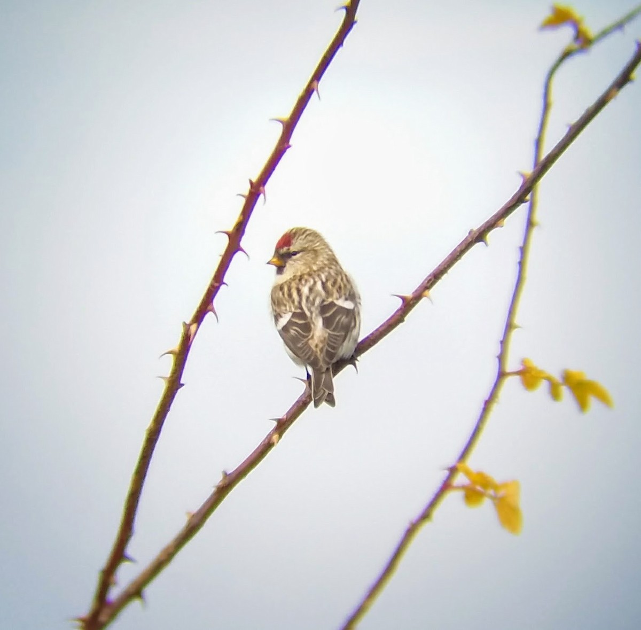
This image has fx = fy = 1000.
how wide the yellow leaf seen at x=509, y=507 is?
15 millimetres.
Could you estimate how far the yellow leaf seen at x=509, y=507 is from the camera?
631 millimetres.
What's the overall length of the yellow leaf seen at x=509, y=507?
33 millimetres.
